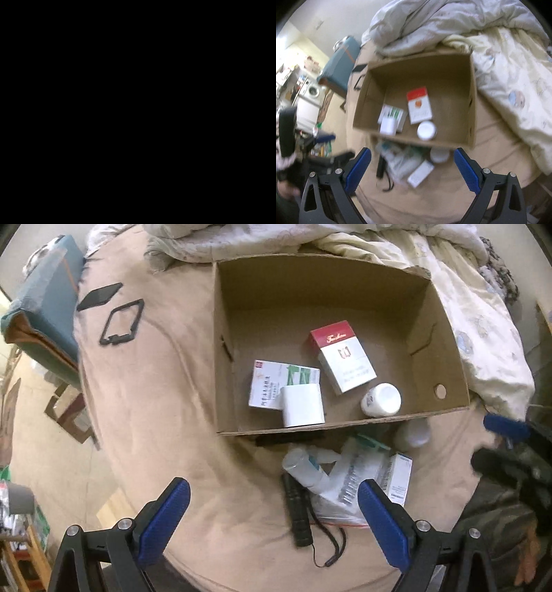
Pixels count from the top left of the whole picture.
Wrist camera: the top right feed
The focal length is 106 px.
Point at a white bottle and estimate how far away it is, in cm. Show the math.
Pixel: (426, 129)
Edges: (416, 130), (436, 130)
Span in pixels = 436 − 416 = 20 px
Real span ≈ 4.2 cm
Distance = focal length × real span ÷ span in pixels = 106 × 4.2 ÷ 20 = 22.3 cm
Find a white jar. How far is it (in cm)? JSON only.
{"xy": [439, 155], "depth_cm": 20.2}
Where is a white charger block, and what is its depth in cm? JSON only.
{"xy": [388, 127], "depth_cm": 26.4}
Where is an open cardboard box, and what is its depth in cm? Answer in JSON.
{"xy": [362, 105], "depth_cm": 27.6}
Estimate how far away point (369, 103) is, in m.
0.302
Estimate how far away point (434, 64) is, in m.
0.235
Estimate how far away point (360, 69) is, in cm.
58.1
